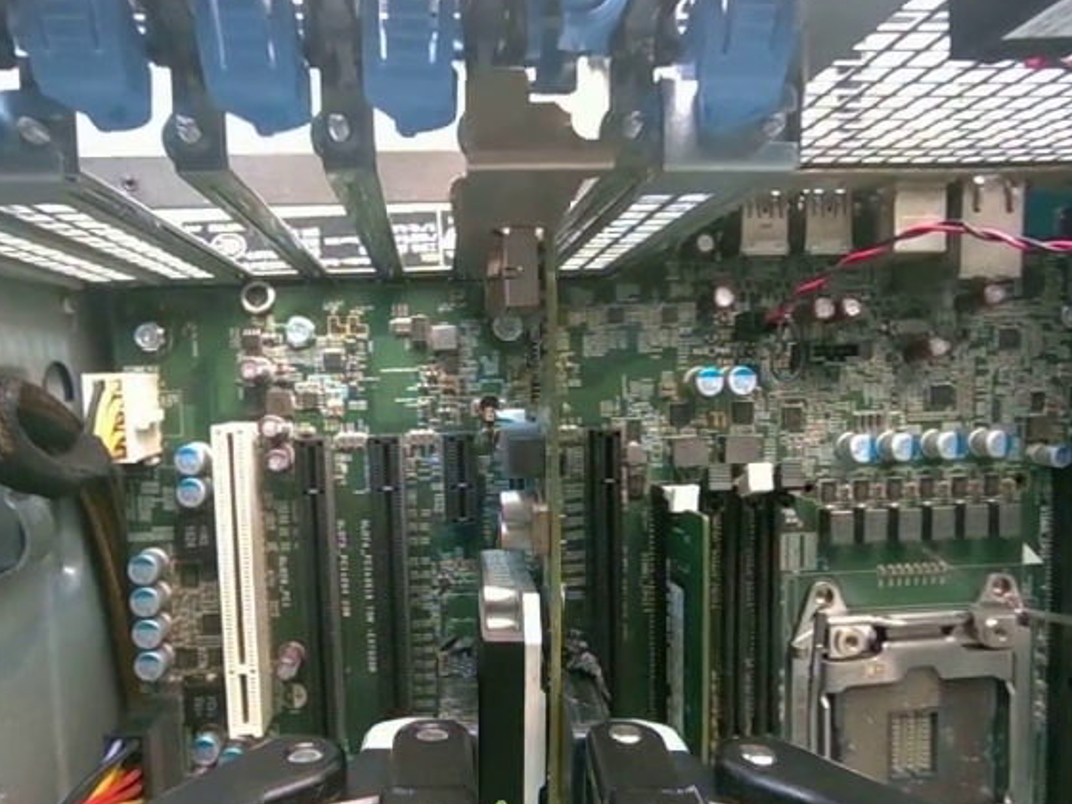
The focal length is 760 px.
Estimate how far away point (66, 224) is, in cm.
13.0
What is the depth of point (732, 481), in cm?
20.8
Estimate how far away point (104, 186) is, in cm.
11.3
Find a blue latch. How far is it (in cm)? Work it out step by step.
Pixel: (247, 52)
Edge pixels: (205, 65), (298, 45)
Span in pixels = sqrt((298 - 205)**2 + (65 - 45)**2) = 95 px
True span ~ 1.1 cm
Depth = focal length * true span / span in pixels = 760 * 1.1 / 95 = 8.8 cm
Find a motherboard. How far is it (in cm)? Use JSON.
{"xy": [364, 355], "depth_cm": 21.3}
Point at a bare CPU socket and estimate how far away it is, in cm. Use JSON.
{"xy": [912, 699], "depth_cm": 22.6}
